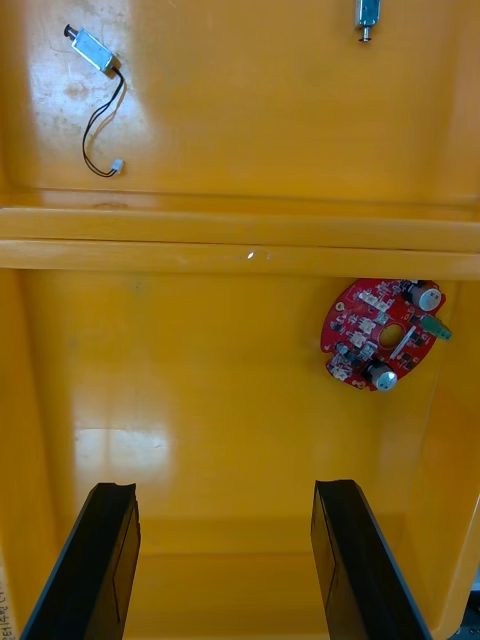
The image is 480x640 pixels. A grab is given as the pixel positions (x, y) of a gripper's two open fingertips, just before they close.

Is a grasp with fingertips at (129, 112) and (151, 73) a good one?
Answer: No

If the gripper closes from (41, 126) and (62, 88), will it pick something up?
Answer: No

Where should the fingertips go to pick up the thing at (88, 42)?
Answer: [[73, 74], [105, 21]]

